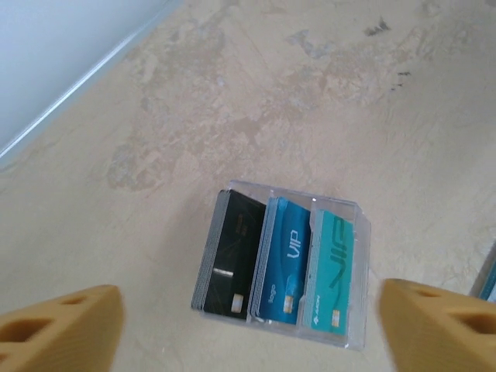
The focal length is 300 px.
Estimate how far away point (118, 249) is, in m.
0.303
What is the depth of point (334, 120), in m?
0.319
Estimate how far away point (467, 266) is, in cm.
24.3
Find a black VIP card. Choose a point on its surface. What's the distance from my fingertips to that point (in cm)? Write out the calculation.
Where the fingertips would meet: pixel (247, 294), depth ≈ 9.4 cm
Black VIP card: pixel (233, 267), depth ≈ 21.6 cm
Ahead = object depth - fingertip depth = 21.6 - 9.4 = 12.2 cm
Right of the fingertips ≈ -0.9 cm
Down from the fingertips ≈ 2.6 cm
Straight-line distance = √(ahead² + right² + down²) = √(12.2² + (-0.9)² + 2.6²) = 12.5 cm
